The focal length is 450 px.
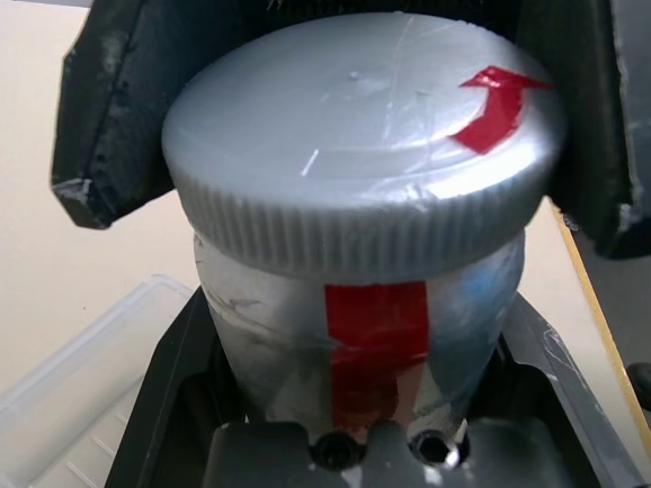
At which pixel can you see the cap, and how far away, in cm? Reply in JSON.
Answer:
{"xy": [357, 144], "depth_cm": 5.5}

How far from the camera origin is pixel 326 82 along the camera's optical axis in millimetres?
64

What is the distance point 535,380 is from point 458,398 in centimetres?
1.4

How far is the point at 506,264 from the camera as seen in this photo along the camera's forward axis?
6.5cm

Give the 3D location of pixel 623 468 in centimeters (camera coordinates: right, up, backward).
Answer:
(4.3, -3.2, -6.4)

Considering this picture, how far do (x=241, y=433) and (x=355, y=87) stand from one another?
52mm

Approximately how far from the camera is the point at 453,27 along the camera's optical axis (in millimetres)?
70

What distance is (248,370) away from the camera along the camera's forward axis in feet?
0.26

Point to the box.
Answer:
(54, 424)

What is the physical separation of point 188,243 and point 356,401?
0.847 ft

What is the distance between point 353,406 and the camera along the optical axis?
0.07m

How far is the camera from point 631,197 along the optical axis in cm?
4.6

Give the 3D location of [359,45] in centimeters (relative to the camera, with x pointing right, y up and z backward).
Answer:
(0.5, 3.1, -6.9)

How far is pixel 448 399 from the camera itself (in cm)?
8.1

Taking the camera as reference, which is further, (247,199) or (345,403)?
(345,403)

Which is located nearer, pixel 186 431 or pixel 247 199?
pixel 247 199

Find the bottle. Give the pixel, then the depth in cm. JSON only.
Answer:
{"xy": [368, 348], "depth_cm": 6.5}

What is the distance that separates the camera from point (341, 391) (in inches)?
2.86
